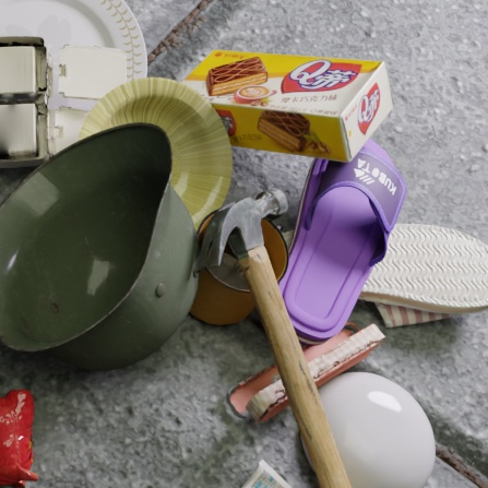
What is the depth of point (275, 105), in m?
1.103
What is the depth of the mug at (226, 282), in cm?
107.1
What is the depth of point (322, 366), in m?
1.026
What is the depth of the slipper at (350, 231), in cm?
107.1
